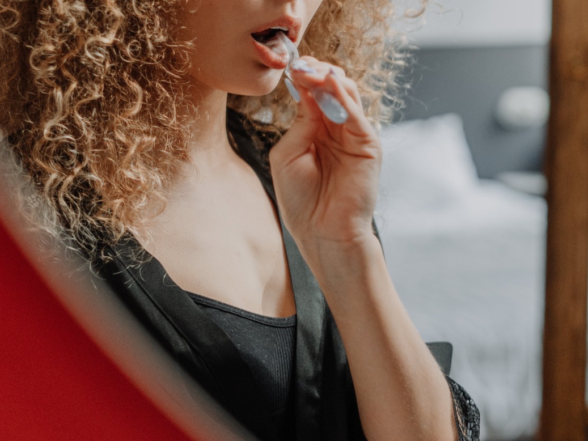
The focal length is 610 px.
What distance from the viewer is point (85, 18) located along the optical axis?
0.53 metres

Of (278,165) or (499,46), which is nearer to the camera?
(278,165)

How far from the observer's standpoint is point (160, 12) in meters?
0.56

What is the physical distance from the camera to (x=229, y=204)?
67cm

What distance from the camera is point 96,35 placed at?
53 cm

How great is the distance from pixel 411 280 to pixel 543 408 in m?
0.75

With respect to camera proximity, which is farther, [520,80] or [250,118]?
[520,80]

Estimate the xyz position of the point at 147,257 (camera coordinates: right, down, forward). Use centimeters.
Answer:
(-13, 3, 54)

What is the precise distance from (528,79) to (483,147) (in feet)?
1.47

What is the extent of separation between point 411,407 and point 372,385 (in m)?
0.04

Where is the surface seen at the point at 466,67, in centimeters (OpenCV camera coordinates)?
(95, -84, 335)

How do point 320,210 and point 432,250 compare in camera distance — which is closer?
point 320,210

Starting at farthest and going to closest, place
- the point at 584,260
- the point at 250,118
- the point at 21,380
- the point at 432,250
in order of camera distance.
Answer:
1. the point at 432,250
2. the point at 584,260
3. the point at 250,118
4. the point at 21,380

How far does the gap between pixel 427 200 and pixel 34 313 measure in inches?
103

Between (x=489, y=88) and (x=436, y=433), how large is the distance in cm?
316

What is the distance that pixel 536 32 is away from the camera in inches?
133

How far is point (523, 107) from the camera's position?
11.3 feet

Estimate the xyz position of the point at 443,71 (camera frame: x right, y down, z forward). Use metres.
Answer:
(0.82, -0.81, 3.33)

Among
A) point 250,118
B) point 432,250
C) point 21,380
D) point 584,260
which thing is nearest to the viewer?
point 21,380

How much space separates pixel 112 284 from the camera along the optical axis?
525 mm

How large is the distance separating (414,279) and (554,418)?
0.78 meters

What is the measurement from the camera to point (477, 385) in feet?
5.28

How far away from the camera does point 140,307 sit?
0.52 metres
